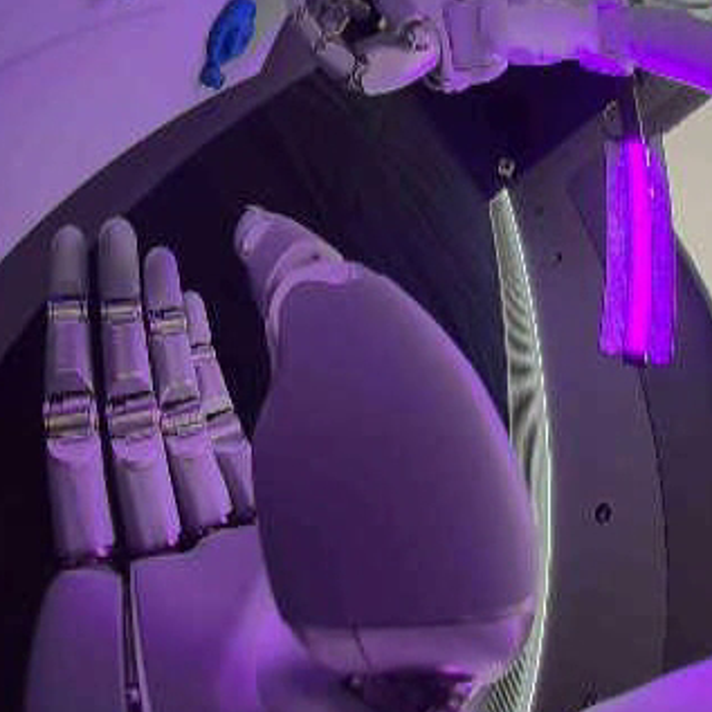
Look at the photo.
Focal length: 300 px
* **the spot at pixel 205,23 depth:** 165 millimeters
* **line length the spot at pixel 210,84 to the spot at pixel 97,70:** 142 millimeters
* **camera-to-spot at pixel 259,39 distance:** 278 millimeters
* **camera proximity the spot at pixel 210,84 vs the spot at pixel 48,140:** the spot at pixel 48,140
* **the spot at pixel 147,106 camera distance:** 170 millimeters
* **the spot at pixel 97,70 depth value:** 101 millimeters
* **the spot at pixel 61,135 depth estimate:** 103 millimeters
